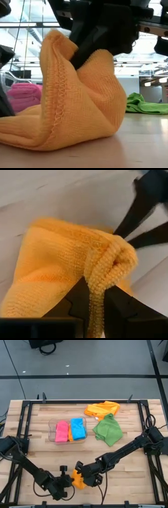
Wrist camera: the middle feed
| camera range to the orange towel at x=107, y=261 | 9.4 centimeters |
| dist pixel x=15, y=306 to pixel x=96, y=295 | 6.2 centimeters |
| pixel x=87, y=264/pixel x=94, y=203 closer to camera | Pixel x=87, y=264 |
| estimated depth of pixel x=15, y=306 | 11.4 centimeters |
